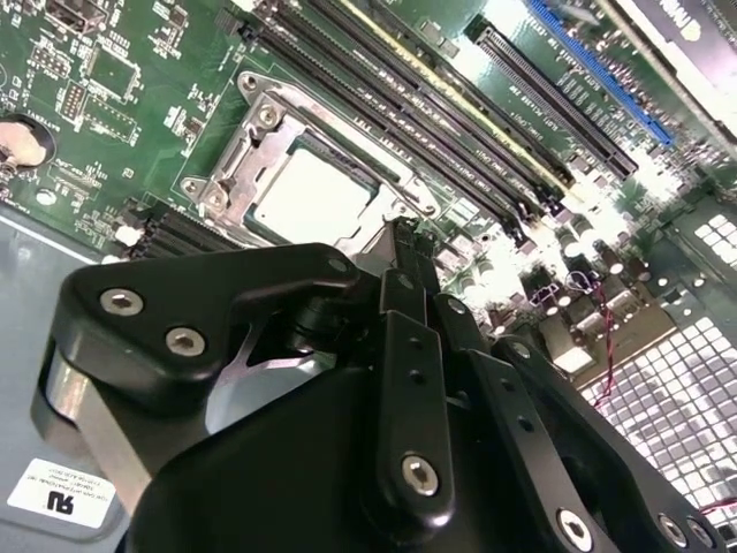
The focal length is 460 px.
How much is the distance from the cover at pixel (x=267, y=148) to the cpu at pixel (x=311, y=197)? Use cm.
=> 2.8
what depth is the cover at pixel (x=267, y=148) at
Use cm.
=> 18.8
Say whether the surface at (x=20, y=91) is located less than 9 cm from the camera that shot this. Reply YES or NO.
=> NO
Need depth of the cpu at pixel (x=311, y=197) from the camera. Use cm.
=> 20.0
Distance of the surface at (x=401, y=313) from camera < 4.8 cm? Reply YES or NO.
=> NO
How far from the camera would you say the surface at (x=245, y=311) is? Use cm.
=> 9.1
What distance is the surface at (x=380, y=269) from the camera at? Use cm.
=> 13.7
